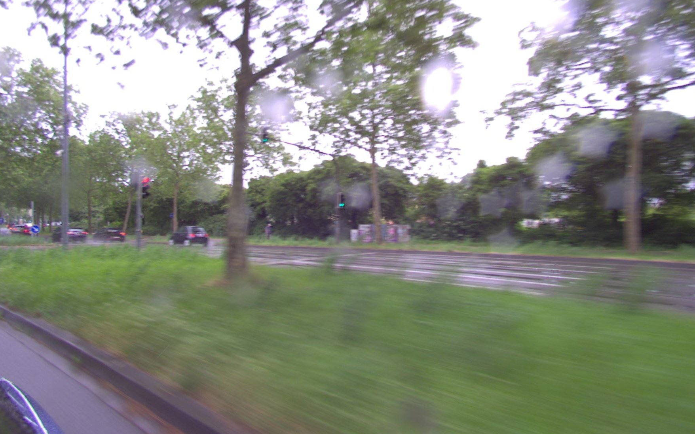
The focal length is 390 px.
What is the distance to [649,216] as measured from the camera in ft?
78.6

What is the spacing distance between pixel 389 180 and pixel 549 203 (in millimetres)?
11467

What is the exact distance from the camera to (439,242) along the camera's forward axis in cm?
2688

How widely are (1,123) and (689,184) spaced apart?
2010 inches

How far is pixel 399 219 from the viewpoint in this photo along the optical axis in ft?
99.7

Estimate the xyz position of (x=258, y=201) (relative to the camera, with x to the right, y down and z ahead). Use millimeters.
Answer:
(-8878, -1499, 39265)

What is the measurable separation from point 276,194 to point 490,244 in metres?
17.1

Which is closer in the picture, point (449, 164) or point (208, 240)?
point (449, 164)

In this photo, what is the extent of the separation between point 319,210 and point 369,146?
1259 cm

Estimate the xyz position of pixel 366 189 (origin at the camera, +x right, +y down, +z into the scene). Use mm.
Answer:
(1349, -1929, 28304)

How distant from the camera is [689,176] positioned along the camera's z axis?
18.2 meters

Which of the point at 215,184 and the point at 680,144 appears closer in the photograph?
the point at 680,144

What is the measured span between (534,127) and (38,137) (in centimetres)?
4387

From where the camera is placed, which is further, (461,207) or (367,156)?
(461,207)

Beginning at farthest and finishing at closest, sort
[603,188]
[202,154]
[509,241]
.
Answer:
[202,154] → [509,241] → [603,188]

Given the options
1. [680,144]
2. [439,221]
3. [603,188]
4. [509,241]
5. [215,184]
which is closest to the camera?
[680,144]

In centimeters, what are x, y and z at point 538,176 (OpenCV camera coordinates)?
(979, -202, 2025)

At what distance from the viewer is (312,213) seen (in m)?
36.3

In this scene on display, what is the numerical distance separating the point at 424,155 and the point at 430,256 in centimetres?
709

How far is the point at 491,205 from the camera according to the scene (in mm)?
23945

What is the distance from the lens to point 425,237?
28.1 meters

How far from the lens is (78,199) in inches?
2139

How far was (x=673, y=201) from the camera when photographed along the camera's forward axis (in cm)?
1877
